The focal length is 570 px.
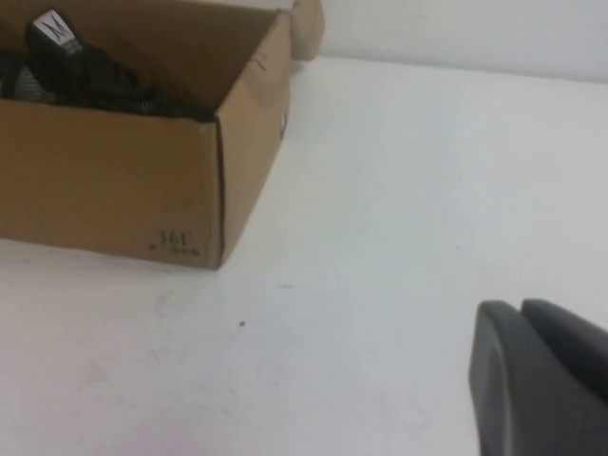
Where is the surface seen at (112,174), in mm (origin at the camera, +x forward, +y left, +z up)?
(367, 117, 38)

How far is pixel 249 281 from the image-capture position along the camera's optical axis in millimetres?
410

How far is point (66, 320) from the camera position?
1.222 ft

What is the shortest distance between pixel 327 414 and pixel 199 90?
345mm

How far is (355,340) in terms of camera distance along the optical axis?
1.221ft

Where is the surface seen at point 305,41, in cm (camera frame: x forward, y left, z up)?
(58.4, -1.0, 19.6)

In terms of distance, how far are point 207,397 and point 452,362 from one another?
0.505ft

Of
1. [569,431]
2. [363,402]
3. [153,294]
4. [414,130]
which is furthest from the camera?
[414,130]

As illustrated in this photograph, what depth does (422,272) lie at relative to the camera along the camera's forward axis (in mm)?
429

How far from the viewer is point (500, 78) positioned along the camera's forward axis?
0.727m

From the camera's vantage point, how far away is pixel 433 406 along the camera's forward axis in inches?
13.21

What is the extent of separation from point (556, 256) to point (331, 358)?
213 millimetres

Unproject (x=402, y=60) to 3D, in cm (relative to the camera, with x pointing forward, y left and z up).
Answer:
(74.1, -13.7, 22.5)

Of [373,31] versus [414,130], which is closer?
[414,130]

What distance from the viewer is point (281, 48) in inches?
18.74

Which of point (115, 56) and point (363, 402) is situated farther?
point (115, 56)

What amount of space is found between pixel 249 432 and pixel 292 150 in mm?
311

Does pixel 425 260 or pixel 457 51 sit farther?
pixel 457 51

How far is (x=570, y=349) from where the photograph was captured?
0.309 feet

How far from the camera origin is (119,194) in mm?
378

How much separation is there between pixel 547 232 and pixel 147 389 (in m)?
0.340

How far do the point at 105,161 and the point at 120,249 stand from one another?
3.12 inches

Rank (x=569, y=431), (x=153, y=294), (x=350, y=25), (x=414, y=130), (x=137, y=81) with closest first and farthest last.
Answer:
(x=569, y=431) < (x=153, y=294) < (x=137, y=81) < (x=414, y=130) < (x=350, y=25)
